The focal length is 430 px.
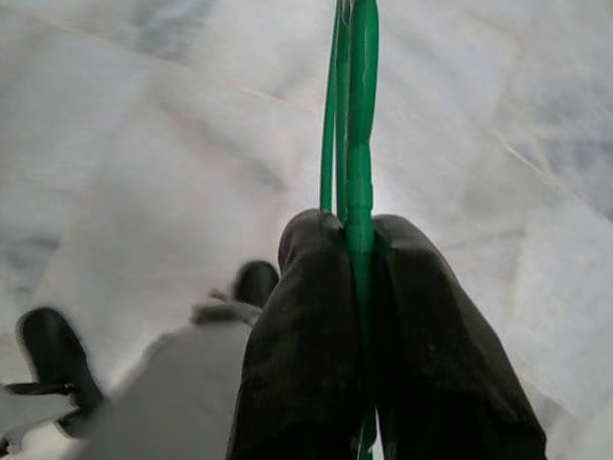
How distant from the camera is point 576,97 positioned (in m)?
0.674

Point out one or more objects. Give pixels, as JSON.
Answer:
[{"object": "green hanger", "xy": [355, 112]}]

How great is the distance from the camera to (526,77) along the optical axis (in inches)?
26.12

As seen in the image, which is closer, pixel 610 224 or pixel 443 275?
pixel 443 275

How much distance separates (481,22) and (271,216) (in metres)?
0.437

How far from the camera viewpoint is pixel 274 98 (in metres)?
0.624

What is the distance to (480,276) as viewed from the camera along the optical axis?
663 mm

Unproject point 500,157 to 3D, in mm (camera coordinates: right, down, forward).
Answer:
(301, -113, 663)

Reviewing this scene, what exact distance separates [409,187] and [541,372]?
36.5cm

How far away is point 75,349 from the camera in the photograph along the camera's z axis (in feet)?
1.591

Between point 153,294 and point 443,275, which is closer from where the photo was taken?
point 443,275

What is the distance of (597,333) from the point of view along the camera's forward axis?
692mm

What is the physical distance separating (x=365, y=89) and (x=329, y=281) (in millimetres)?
38

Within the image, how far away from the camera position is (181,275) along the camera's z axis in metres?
0.618

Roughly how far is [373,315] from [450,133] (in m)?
0.639

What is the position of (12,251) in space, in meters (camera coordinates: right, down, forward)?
(-0.411, 0.030, 0.589)

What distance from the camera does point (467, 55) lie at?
652 mm

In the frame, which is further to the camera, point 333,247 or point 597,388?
point 597,388
